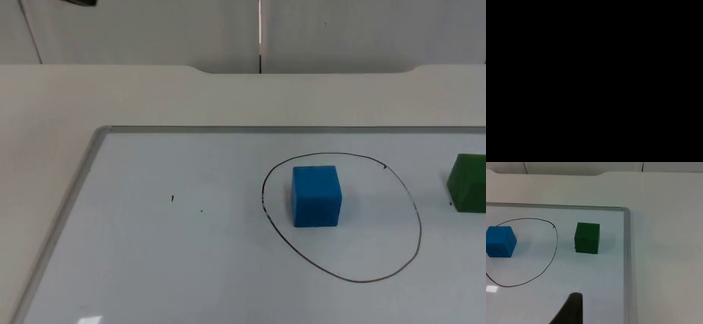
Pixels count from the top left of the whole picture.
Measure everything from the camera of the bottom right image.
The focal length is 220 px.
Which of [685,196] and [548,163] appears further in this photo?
[548,163]

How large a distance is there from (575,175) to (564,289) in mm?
433

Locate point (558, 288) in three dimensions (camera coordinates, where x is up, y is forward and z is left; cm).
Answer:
(-9.1, 42.6, 7.1)

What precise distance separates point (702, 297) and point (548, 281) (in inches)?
11.79

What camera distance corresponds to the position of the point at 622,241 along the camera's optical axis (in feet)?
1.677

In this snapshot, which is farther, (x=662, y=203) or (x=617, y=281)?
(x=662, y=203)

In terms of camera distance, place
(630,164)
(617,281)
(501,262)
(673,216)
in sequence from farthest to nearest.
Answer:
(630,164) → (673,216) → (501,262) → (617,281)

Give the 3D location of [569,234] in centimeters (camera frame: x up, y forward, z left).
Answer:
(2.1, 53.0, 6.0)

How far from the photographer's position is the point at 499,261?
1.567 feet

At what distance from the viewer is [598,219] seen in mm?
565

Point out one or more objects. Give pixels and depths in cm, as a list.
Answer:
- green cube (587, 237): 45.0 cm
- blue cube (499, 241): 44.8 cm

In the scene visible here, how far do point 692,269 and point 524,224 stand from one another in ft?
1.345

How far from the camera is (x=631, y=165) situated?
0.733 meters

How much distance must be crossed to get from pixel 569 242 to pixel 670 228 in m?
0.252

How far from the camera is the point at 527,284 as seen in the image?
435mm

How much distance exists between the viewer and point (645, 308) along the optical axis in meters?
0.397

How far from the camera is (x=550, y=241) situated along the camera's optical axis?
1.696 ft

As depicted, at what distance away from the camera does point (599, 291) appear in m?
0.420
